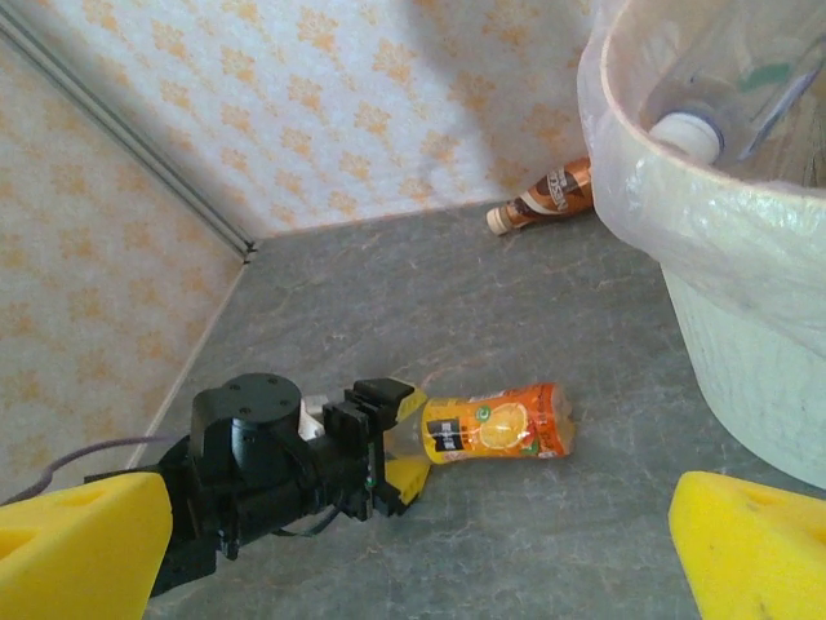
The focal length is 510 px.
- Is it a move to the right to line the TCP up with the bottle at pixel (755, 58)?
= yep
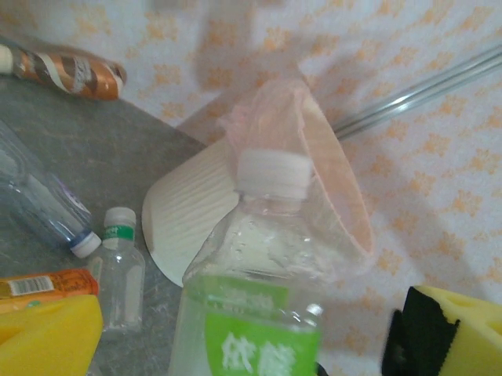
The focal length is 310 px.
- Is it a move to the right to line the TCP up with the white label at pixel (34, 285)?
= nope
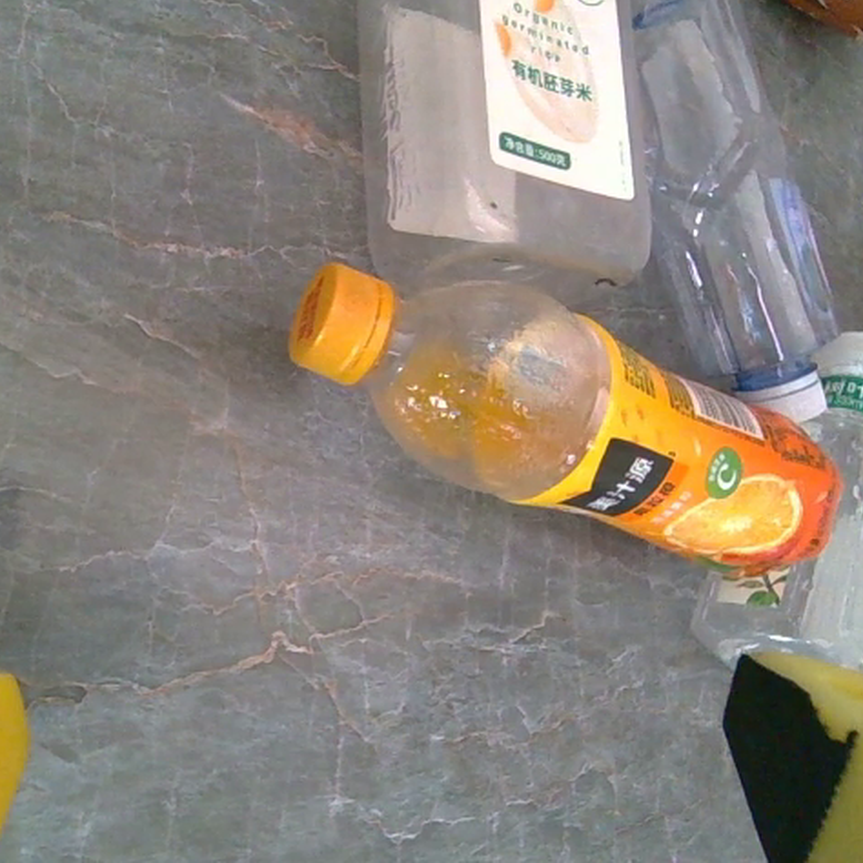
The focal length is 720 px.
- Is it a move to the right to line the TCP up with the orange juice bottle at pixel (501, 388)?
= yep
